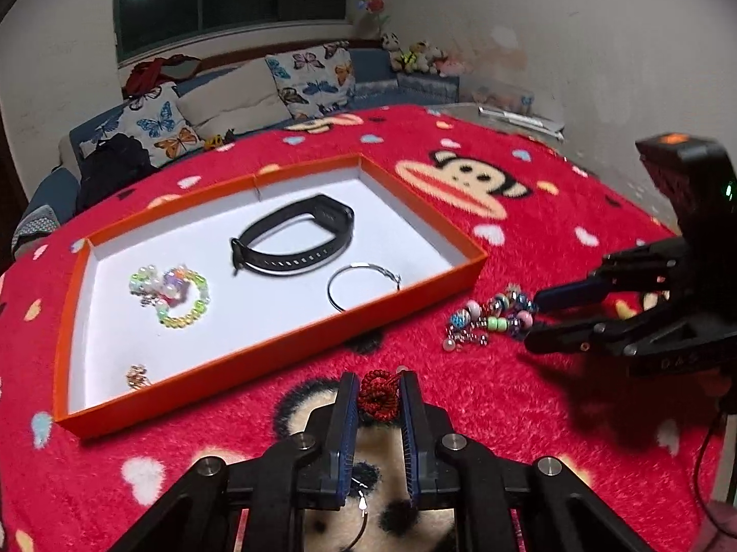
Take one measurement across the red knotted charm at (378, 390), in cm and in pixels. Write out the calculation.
Actual size: about 2.2 cm
Opposite edges: (377, 422), (379, 369)
Size in the image = sqrt((379 - 377)^2 + (422 - 369)^2) = 53 px
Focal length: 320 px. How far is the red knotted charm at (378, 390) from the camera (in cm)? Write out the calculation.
Distance = focal length * actual size / size in the image = 320 * 2.2 / 53 = 13.3 cm
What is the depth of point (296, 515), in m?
0.055
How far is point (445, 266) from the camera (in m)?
0.237
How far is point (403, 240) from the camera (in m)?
0.256
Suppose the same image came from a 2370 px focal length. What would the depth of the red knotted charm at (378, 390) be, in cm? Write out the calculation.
Distance = focal length * actual size / size in the image = 2370 * 2.2 / 53 = 98.4 cm
